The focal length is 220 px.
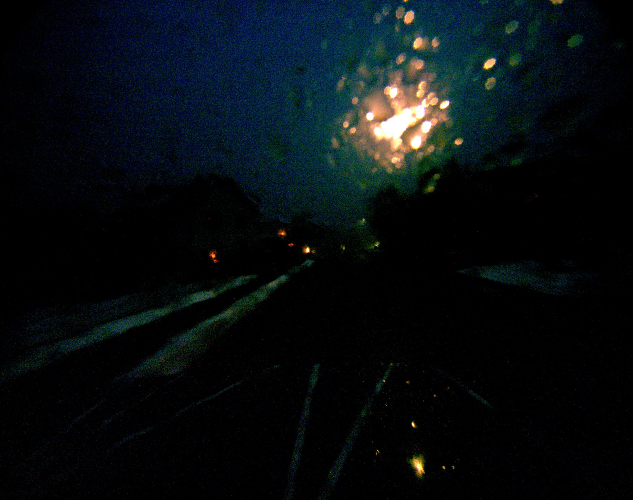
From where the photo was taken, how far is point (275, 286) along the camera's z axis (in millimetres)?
9620

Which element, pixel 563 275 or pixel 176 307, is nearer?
pixel 176 307

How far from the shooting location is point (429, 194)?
29093mm

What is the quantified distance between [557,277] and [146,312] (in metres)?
13.1

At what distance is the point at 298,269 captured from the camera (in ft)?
52.5

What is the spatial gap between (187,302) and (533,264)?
13912mm

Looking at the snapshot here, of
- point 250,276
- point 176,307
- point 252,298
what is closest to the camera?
point 176,307

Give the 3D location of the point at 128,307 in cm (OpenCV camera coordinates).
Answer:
(-629, 182, 738)

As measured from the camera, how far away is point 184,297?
726 cm

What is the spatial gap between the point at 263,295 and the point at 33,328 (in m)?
6.35

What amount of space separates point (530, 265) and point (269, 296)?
11.5 meters

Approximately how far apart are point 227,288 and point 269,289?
1.85 m

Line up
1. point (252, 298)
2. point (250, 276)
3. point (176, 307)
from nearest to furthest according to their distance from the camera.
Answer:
1. point (176, 307)
2. point (252, 298)
3. point (250, 276)

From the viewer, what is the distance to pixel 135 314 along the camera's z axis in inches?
226

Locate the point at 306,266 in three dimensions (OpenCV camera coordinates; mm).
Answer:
(-964, 1185, 19019)

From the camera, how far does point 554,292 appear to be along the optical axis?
21.4ft

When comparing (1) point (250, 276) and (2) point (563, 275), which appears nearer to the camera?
(2) point (563, 275)

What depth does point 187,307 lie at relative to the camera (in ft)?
21.0

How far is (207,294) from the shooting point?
7.93m

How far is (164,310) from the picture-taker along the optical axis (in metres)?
6.03

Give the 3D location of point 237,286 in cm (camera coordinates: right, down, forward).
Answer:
(-358, 148, 984)

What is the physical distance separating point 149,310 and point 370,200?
144 ft
